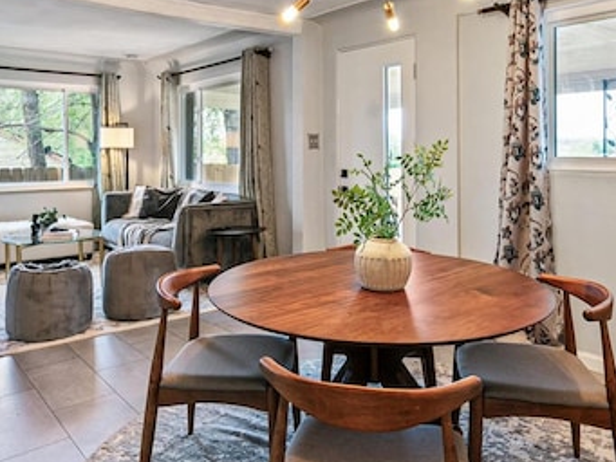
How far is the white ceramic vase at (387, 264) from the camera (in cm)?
191.5
